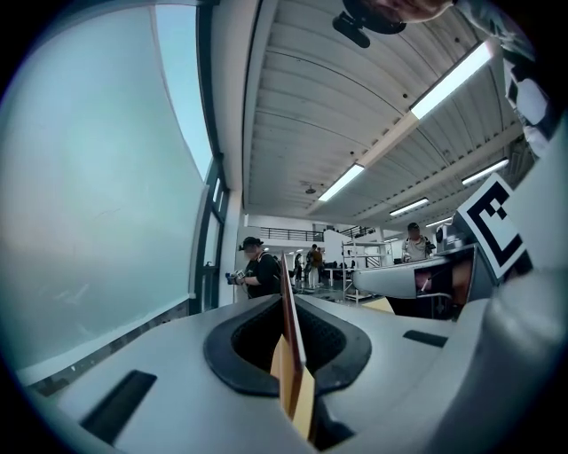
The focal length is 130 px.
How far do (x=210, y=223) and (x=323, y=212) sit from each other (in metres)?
3.387

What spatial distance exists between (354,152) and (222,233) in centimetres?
259.7

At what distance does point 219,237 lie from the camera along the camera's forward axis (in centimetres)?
213.9

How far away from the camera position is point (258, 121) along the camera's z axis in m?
1.460

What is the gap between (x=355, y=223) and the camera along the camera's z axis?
432.5 centimetres

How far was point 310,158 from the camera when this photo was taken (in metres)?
2.070

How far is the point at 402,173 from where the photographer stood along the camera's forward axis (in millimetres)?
2106

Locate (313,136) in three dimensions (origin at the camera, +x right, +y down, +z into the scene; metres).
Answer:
(0.431, -1.326, 1.646)

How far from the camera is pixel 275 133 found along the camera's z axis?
1.637 m

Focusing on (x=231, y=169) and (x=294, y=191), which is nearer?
(x=231, y=169)

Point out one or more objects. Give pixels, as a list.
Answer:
- card stand (287, 341)

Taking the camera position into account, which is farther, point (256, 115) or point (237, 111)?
point (256, 115)

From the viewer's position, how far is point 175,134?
2.103 feet

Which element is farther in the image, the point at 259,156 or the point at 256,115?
the point at 259,156

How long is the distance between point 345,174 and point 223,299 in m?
2.764

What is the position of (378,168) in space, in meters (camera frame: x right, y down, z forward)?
(1.827, -1.171, 2.129)

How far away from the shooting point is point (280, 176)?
2.561 m

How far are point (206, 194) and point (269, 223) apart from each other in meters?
3.952
